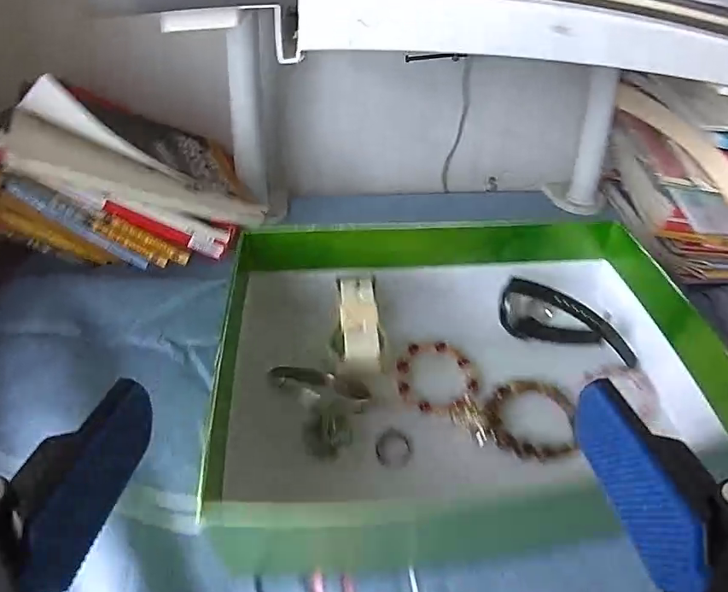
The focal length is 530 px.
which nearer point 43,208 vs point 425,28 = Point 425,28.
farther one between point 678,24 and point 672,157 = Point 672,157.
measured depth of point 567,272 = 377 mm.
distance from camera to point 173,512 = 251 mm.
point 119,330 distance to camera = 354 mm.
point 678,24 ↔ point 425,28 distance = 143 mm.
